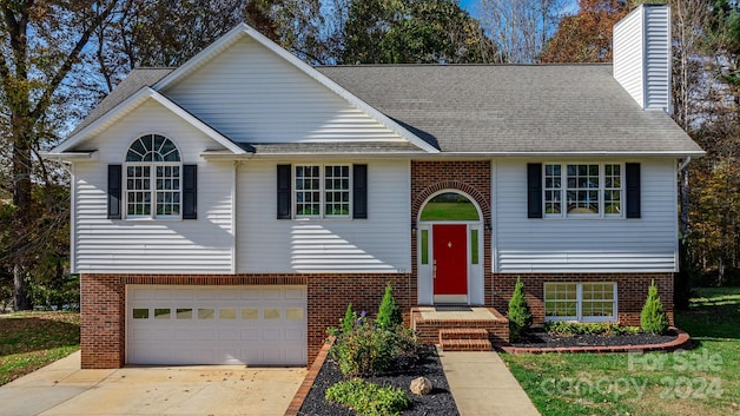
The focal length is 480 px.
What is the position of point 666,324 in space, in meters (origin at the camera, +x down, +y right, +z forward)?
(2.70, 6.87, 11.22)

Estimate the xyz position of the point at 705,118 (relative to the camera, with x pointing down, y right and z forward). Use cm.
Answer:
(-474, 1775, 2557)

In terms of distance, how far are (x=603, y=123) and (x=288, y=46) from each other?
20.7 meters

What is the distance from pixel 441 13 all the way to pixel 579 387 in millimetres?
25941

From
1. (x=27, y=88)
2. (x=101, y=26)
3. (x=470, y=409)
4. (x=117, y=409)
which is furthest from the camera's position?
(x=101, y=26)

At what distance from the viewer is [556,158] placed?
11.4 metres

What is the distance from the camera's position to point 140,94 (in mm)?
10939

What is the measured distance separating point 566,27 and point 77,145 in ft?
83.3

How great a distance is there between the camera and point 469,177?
11767mm

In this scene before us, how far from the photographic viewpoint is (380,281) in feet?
38.1

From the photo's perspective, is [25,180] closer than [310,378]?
No

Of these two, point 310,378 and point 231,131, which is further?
point 231,131

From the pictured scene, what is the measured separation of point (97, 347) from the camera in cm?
1163

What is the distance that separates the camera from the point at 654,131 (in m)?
11.9

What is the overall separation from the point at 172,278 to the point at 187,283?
0.38 metres

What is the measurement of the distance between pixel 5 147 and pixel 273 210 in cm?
1427

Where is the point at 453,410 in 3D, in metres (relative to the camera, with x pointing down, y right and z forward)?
(2.87, 1.18, 6.86)

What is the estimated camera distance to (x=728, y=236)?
28462 millimetres

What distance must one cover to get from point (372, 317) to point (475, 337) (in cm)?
256

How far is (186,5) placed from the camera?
83.0 feet

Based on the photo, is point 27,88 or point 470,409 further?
point 27,88

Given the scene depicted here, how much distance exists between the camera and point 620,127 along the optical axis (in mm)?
12016

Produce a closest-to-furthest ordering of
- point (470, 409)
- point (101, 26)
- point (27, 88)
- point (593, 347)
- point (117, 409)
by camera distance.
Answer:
point (470, 409), point (117, 409), point (593, 347), point (27, 88), point (101, 26)
